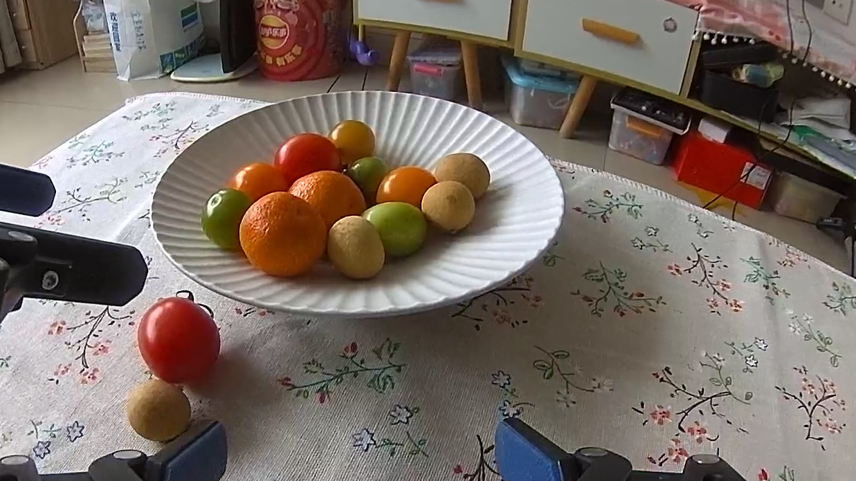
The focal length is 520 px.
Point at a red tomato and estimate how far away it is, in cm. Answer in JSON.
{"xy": [178, 334], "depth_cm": 19.2}
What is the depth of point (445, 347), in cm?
21.9
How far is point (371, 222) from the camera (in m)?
0.234
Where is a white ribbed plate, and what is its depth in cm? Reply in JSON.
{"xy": [516, 222], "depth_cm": 23.1}
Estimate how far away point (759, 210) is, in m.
0.885
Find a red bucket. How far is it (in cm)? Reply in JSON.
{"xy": [301, 32], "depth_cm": 119.3}
